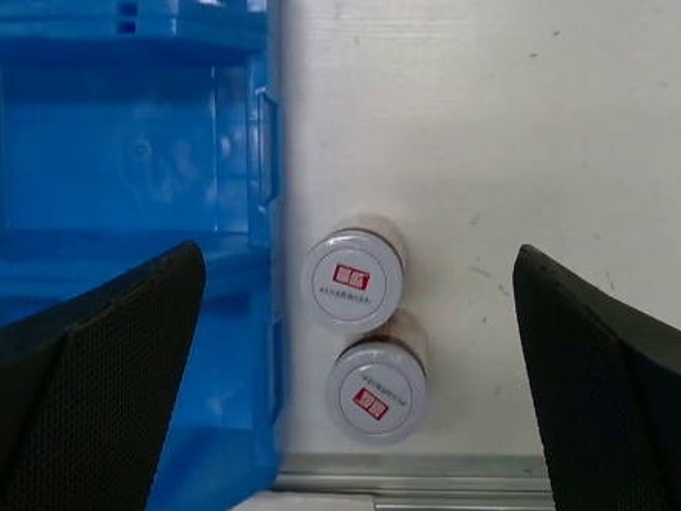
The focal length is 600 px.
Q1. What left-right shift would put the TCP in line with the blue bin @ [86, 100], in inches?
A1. Relative to the jaws, the side-to-side position of the blue bin @ [86, 100] is 8.7 in left.

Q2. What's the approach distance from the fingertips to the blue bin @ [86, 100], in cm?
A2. The fingertips would come level with the blue bin @ [86, 100] after a forward move of 25.6 cm.

